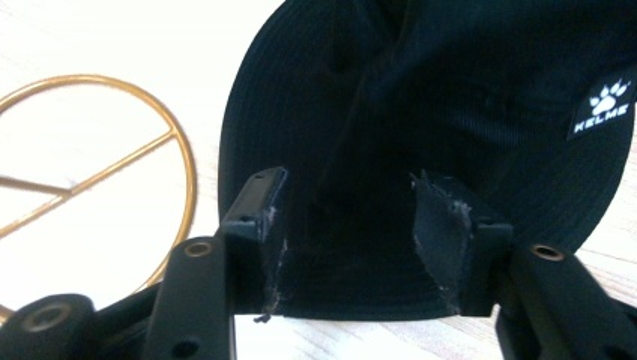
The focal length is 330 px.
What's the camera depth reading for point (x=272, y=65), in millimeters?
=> 197 mm.
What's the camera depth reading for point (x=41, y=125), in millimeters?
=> 218 mm.
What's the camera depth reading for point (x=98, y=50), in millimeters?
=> 228 mm.
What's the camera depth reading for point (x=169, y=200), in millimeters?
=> 209 mm.
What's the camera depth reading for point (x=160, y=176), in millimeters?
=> 212 mm.
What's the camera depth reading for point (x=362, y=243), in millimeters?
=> 190 mm.
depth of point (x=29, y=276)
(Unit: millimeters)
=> 202 mm.
